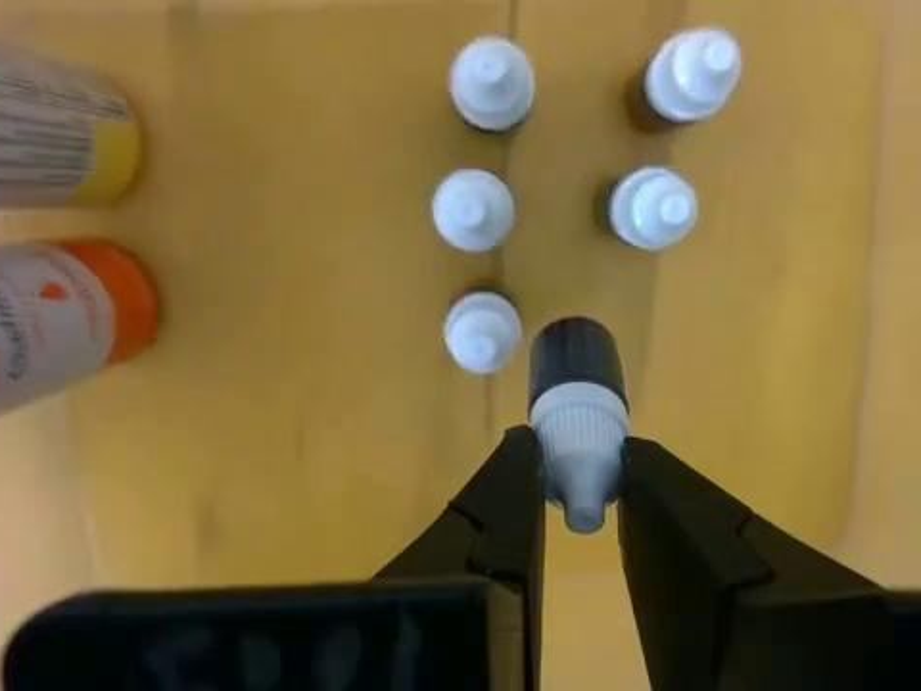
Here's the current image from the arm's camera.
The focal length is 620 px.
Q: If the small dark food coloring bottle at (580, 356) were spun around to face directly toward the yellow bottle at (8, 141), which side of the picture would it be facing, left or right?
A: Left.
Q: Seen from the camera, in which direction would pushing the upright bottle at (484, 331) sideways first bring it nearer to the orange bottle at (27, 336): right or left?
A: Left.
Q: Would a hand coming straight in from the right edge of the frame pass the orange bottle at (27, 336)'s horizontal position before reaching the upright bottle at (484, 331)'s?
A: No.
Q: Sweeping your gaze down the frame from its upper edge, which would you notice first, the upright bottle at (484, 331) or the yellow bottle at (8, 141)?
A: The yellow bottle.
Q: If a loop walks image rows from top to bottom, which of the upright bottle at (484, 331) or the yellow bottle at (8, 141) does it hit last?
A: The upright bottle.
